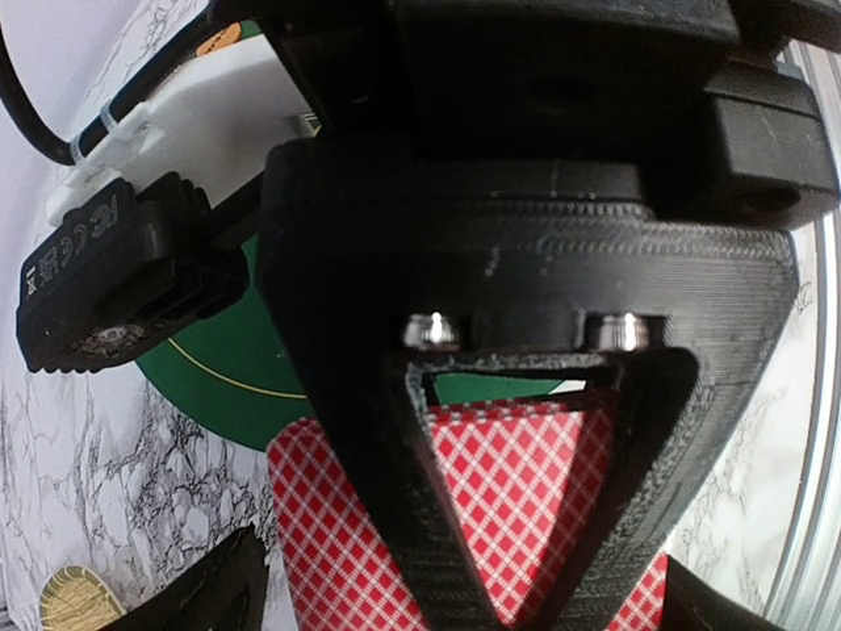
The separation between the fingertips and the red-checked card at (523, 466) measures 0.047 m.
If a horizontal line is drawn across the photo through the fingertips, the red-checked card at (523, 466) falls above it.
